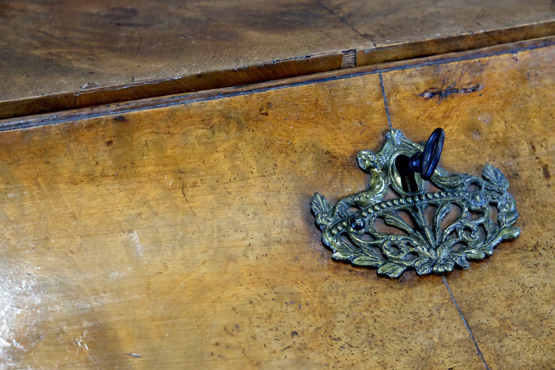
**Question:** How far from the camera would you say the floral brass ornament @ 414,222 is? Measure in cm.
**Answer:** 28.2 cm

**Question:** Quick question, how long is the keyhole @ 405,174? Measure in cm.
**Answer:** 2.0 cm

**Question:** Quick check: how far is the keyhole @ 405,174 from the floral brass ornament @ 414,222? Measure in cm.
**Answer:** 2.5 cm

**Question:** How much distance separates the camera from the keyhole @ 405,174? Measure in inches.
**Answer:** 11.2 in

